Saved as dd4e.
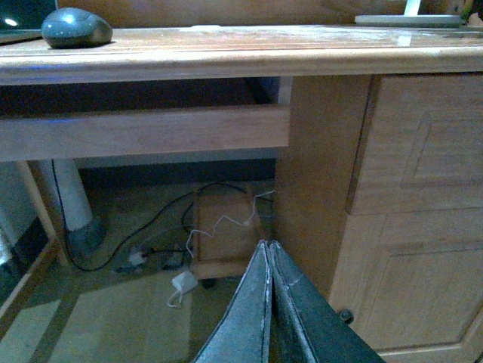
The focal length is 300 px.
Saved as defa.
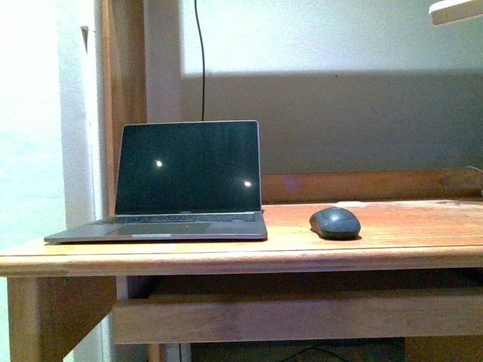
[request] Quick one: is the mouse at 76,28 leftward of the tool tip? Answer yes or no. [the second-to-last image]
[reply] Yes.
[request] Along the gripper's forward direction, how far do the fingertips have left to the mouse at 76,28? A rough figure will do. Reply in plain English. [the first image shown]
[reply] I'd say 299 millimetres.
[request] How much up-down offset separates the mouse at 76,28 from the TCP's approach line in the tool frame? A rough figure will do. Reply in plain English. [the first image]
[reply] About 55 millimetres up.
